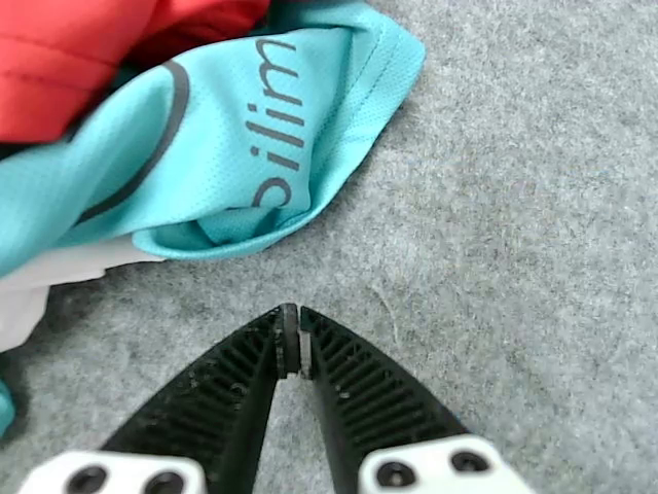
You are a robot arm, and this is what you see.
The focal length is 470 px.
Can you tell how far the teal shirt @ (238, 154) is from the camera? Around 11.9 centimeters
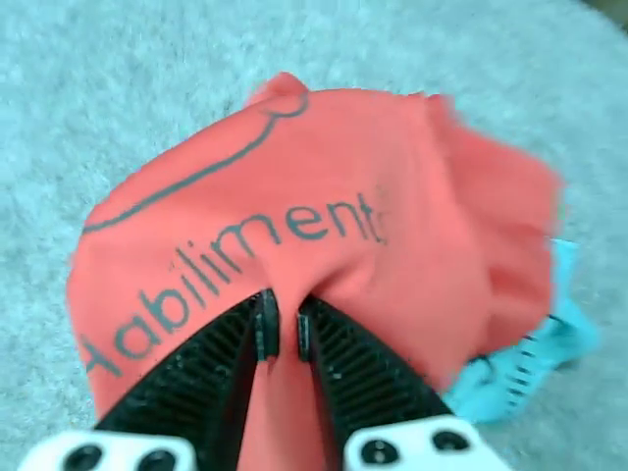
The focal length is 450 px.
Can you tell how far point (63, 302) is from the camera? Around 26.7 centimeters
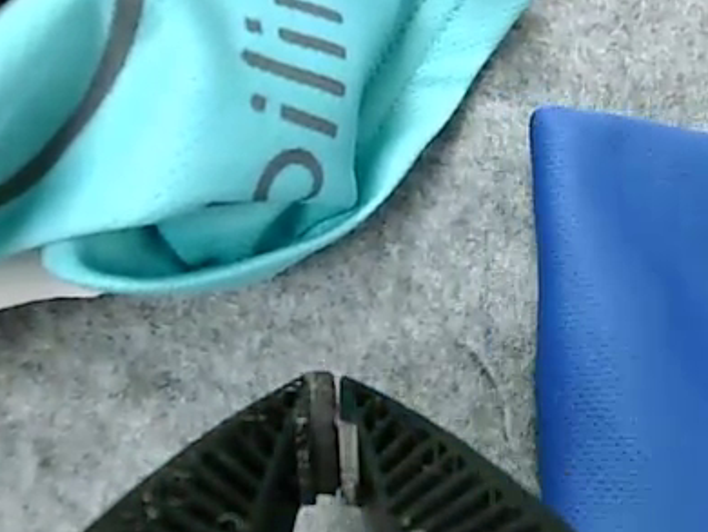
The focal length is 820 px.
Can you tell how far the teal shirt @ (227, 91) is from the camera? Around 11.9 centimeters
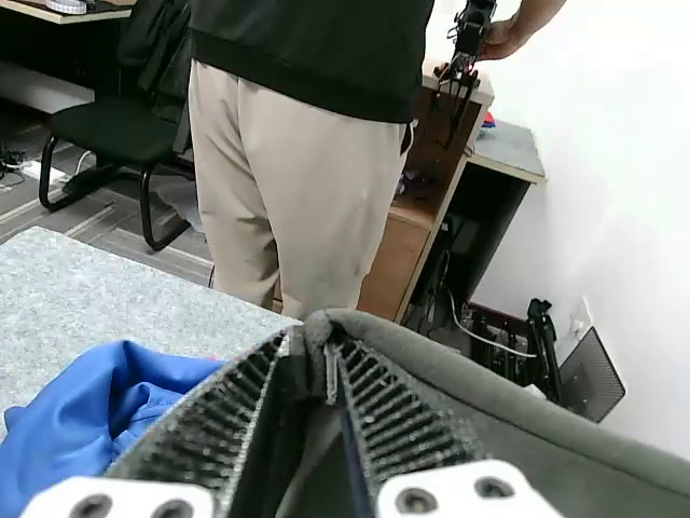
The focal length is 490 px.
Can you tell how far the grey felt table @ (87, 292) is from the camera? Around 62.5 centimeters
